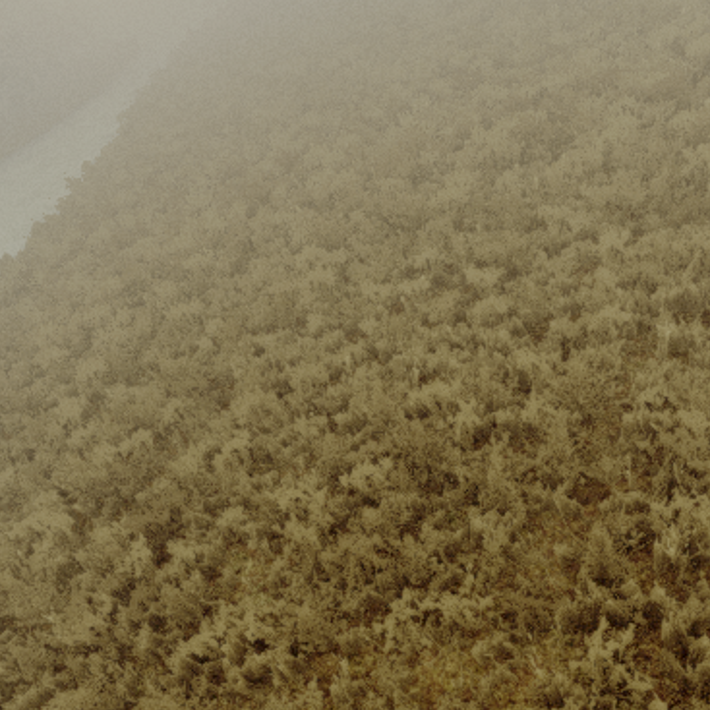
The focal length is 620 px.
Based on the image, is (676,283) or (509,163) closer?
(676,283)

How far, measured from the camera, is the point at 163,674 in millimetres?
5732

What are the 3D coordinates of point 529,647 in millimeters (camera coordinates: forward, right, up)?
(4757, 1424, -2395)

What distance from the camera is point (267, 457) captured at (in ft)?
25.5

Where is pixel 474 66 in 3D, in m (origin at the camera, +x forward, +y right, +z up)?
(16.69, 2.94, 6.90)

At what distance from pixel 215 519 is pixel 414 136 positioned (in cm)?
976

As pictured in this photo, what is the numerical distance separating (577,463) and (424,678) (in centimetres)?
237

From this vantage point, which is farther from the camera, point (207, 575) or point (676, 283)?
point (676, 283)

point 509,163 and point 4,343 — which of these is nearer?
point 509,163

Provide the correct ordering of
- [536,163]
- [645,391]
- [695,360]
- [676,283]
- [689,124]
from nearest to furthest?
1. [645,391]
2. [695,360]
3. [676,283]
4. [689,124]
5. [536,163]

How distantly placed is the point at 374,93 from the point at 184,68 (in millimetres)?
19753

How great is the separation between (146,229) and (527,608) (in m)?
14.2

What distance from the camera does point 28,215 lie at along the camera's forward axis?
990 inches

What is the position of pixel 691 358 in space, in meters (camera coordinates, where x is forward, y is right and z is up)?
(6.76, 3.60, -0.10)

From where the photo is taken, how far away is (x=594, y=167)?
10445 millimetres

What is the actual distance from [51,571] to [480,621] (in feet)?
17.0

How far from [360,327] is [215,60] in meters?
29.9

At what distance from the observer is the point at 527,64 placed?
16.3 metres

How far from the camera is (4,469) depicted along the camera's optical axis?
9505 mm

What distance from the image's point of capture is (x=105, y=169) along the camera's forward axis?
23824 mm

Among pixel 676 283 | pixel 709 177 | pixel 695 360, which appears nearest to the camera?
pixel 695 360

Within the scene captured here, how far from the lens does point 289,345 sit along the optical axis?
9230 millimetres
